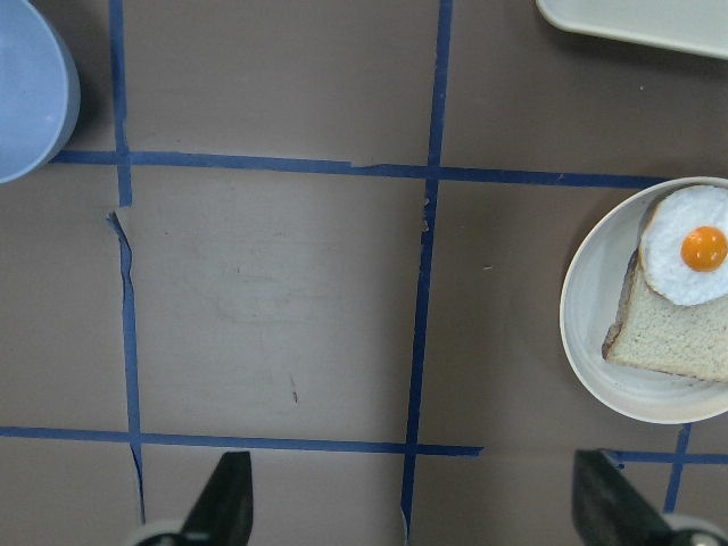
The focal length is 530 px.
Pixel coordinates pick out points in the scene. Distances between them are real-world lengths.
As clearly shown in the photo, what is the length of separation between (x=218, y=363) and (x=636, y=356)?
34.2cm

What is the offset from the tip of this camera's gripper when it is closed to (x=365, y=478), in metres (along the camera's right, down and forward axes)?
(-0.014, 0.123, 0.308)

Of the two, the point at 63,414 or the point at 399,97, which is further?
the point at 63,414

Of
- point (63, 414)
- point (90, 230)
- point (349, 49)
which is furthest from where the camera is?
point (63, 414)

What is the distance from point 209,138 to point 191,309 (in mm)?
138

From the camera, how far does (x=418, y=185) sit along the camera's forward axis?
0.414m

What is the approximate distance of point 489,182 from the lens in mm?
414

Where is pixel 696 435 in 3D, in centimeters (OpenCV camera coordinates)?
(29.1, 14.1, 46.4)

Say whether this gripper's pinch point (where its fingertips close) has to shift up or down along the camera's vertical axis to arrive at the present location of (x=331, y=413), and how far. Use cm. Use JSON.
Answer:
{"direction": "down", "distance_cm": 6.2}

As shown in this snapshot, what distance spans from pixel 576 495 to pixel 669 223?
1.047 feet

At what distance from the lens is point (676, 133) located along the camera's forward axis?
408 millimetres

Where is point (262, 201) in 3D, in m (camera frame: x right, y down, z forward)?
(-0.082, -0.058, 0.415)

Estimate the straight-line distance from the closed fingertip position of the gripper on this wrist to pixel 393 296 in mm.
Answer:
276

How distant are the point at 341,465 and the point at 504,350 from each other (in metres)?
0.174

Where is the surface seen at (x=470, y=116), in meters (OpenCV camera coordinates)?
(0.079, -0.121, 0.403)

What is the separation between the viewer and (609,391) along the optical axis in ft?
1.431

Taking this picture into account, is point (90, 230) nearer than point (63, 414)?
Yes

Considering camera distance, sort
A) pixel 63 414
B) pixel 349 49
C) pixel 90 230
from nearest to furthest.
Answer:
1. pixel 349 49
2. pixel 90 230
3. pixel 63 414

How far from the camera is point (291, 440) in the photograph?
18.08 inches

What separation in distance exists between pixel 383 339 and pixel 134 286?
0.681ft

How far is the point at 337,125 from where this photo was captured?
0.403m

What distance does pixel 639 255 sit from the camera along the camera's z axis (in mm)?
409

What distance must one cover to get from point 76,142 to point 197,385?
0.214 m

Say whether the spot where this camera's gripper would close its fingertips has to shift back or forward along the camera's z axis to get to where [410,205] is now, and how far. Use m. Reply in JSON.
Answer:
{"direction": "forward", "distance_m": 0.257}

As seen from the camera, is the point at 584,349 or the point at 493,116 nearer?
the point at 493,116

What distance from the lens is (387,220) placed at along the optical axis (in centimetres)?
41.9

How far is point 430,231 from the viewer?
16.60 inches
